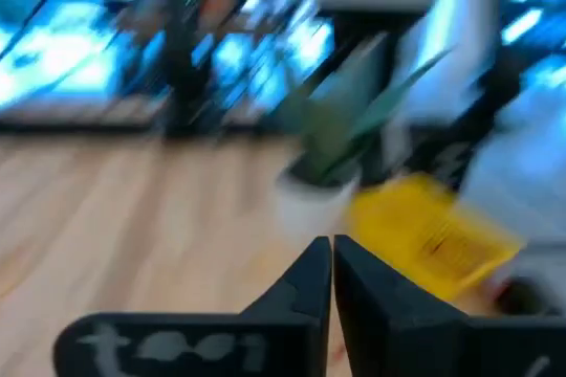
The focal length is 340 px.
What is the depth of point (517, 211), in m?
1.77
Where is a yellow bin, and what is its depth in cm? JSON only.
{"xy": [443, 246], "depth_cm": 41.5}
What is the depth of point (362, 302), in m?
0.07
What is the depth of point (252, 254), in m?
0.41
